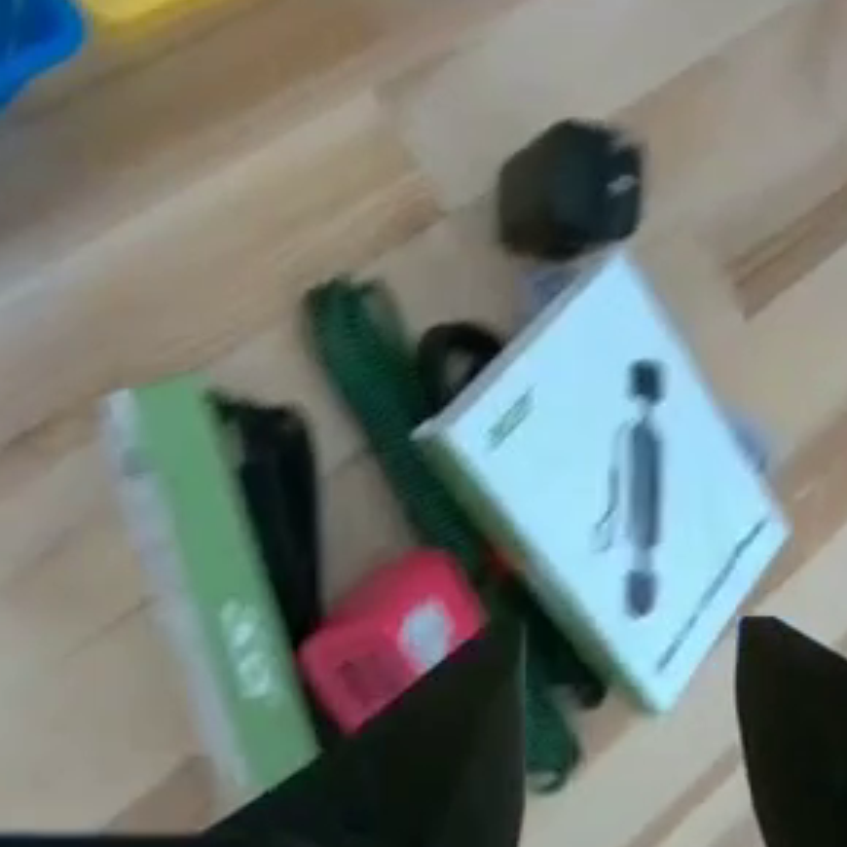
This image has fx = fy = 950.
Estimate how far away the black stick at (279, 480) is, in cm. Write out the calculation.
Real span ≈ 6.1 cm
Opposite edges: (257, 404), (320, 613)
Span in the image = √((320 - 257)² + (613 - 404)²) = 218 px
Distance from the camera = focal length × real span / span in the image = 950 × 6.1 / 218 = 26.6 cm
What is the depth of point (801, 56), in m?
0.363
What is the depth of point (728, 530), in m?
0.312
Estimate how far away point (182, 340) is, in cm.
26.8
